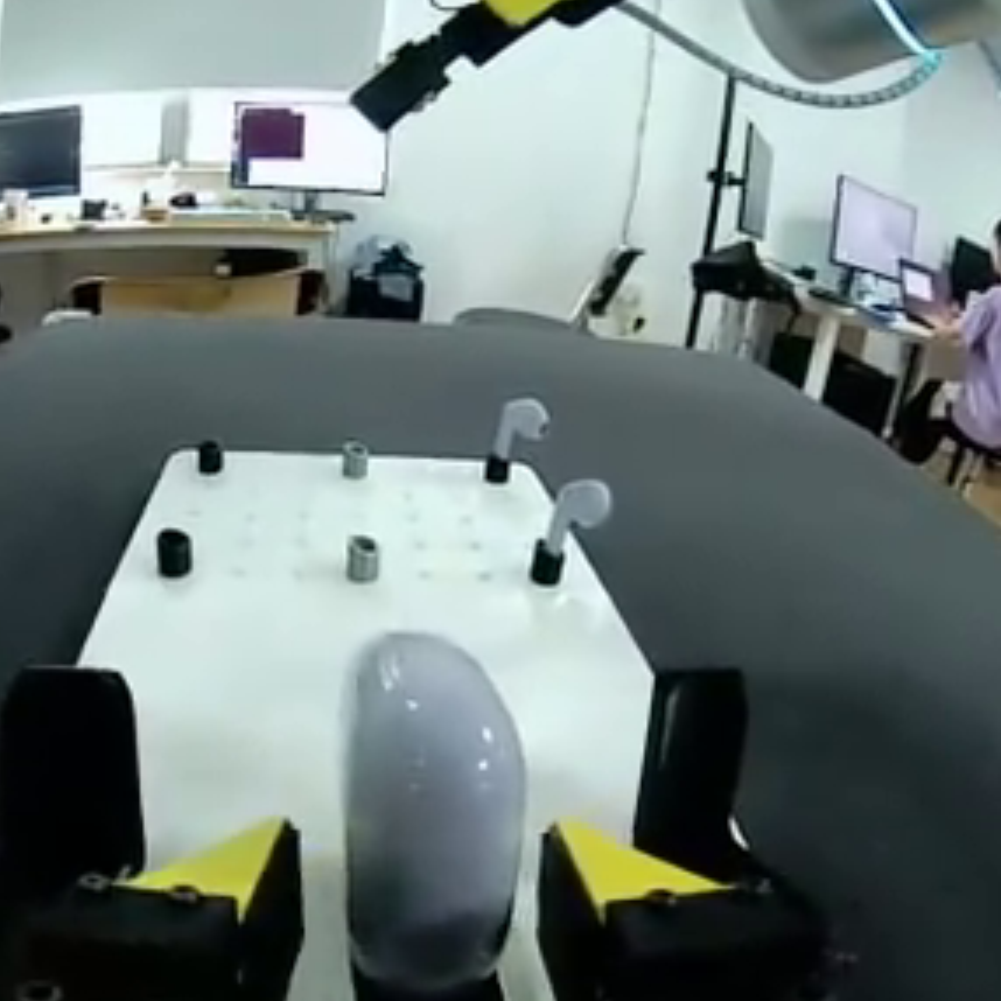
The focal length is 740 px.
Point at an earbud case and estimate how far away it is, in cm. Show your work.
Location: (428, 764)
Edge pixels: (344, 813), (523, 813)
Size in the image = 523 - 344 = 179 px
True size: about 2.3 cm
Depth = focal length * true size / size in the image = 740 * 2.3 / 179 = 9.5 cm
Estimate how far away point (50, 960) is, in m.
0.063
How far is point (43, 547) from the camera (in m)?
0.242
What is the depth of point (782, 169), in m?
2.431
